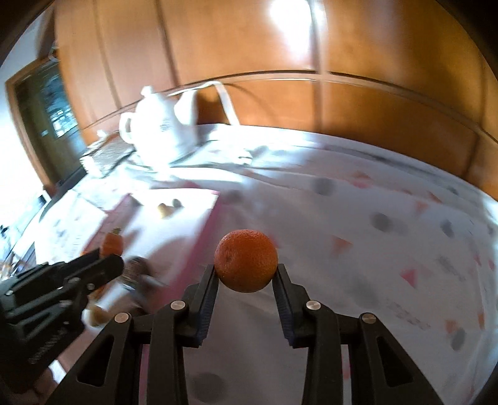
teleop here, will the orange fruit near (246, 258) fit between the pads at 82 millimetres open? Yes
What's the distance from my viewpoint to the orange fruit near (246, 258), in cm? 10.3 centimetres
